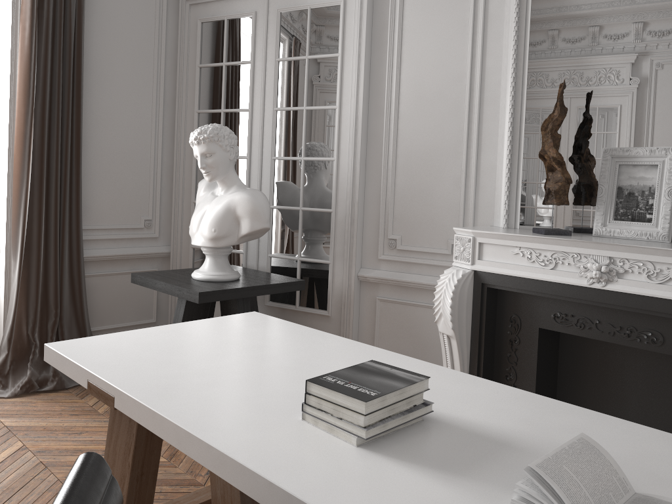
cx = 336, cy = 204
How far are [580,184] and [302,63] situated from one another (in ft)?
6.28

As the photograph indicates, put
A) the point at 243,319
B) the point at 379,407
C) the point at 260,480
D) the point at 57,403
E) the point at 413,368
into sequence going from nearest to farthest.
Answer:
the point at 260,480, the point at 379,407, the point at 413,368, the point at 243,319, the point at 57,403

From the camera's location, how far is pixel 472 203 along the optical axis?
11.0 ft

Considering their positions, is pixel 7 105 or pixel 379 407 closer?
pixel 379 407

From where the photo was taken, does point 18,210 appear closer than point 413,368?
No

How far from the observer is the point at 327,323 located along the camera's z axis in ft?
12.3

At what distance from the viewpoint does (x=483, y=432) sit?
1402 millimetres

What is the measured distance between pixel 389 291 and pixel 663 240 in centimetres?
157

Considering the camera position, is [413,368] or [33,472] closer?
[413,368]

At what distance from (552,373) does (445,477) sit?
6.57ft

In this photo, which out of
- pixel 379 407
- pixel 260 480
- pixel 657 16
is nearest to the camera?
pixel 260 480

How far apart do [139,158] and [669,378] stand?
11.7ft

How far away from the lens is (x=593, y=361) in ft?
9.39

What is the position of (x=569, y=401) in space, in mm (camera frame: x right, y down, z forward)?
(1186, 995, 2939)

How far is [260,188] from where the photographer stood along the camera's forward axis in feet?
13.2

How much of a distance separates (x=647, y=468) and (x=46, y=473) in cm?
244

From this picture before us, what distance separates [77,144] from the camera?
12.5 ft

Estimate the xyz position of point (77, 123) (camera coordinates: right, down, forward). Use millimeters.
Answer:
(-1696, -533, 3809)

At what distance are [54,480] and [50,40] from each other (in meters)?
2.58

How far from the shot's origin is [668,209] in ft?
8.48

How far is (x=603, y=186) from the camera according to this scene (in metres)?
2.80

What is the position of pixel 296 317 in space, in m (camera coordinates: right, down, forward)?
(-0.27, 0.76, 3.88)

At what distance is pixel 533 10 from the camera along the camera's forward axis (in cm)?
310
